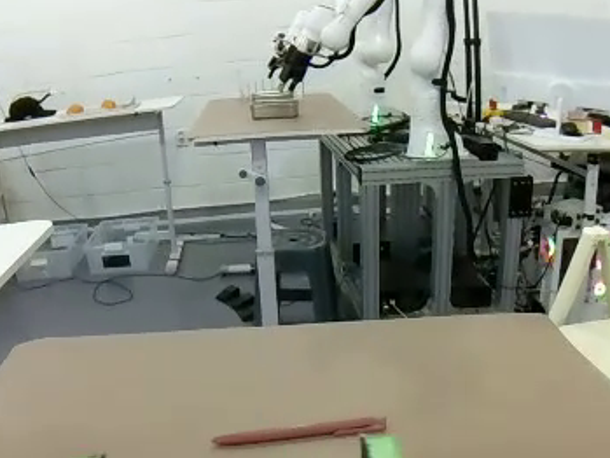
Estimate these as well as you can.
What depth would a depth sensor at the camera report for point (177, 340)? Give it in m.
0.66
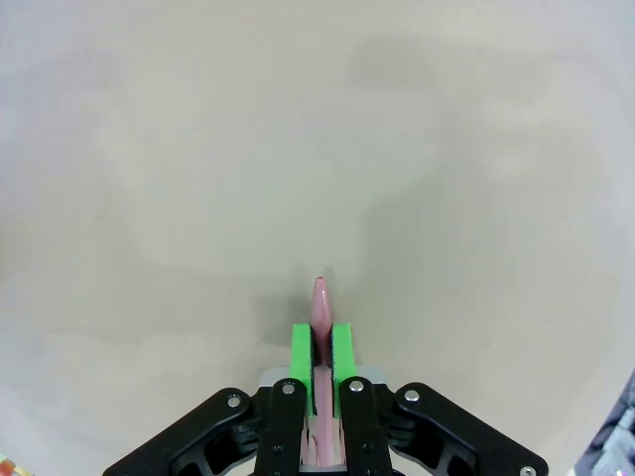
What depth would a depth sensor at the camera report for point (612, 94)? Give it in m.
0.12
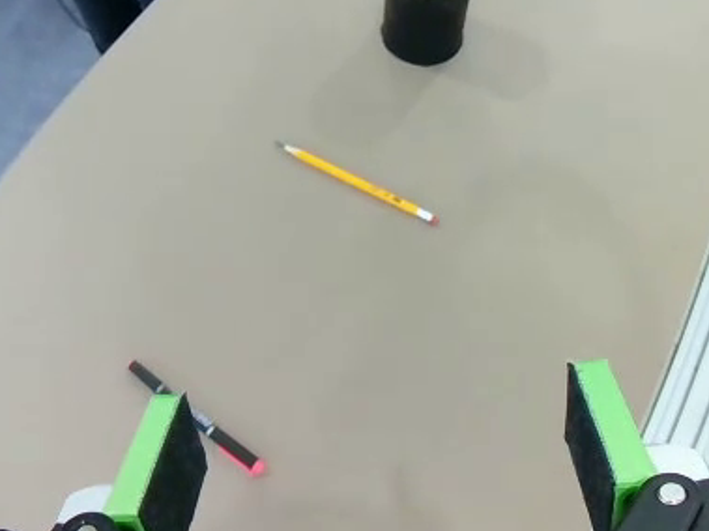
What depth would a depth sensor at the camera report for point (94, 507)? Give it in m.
0.11
